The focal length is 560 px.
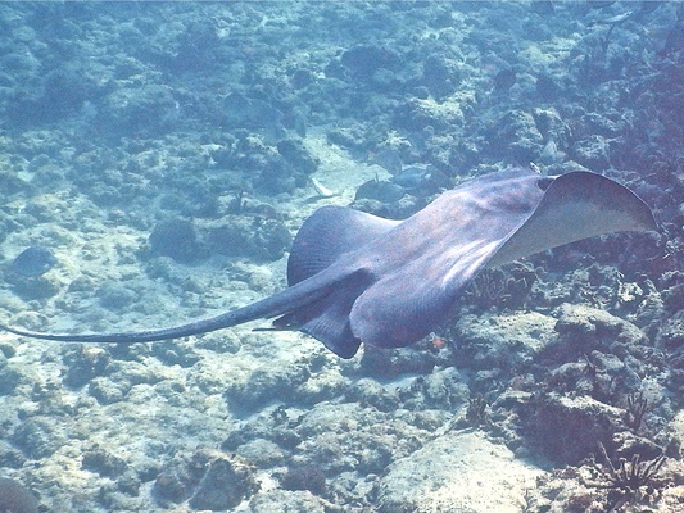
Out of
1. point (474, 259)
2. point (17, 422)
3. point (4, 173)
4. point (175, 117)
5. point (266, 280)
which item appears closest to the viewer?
point (474, 259)

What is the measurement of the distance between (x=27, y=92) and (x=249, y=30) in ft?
27.9

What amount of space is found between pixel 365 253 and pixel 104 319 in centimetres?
607

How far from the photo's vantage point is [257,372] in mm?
7322

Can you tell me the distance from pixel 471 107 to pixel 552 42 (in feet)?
23.1

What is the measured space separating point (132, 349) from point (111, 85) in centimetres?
1149

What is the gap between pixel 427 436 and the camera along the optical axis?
5731mm

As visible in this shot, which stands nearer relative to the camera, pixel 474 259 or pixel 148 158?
pixel 474 259

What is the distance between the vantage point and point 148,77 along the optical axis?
17880mm

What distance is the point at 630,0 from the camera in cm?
2207

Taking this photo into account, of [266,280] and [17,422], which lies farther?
[266,280]

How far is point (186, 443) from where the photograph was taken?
6.70 metres

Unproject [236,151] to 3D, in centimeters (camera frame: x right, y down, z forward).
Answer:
(-260, -259, 1381)

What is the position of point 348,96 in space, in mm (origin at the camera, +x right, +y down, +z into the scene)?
(189, -4728, 16584)

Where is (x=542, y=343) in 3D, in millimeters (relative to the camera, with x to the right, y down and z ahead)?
(2073, 897, 5841)

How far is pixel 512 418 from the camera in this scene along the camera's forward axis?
16.3 feet

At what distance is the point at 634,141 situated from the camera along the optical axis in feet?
36.9

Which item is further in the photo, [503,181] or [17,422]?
[17,422]

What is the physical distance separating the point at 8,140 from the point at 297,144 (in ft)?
25.7

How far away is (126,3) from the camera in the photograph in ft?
79.1

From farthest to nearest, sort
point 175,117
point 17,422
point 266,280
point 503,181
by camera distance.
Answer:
point 175,117 → point 266,280 → point 17,422 → point 503,181

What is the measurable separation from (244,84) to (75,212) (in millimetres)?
7527

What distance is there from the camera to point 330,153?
47.2 feet
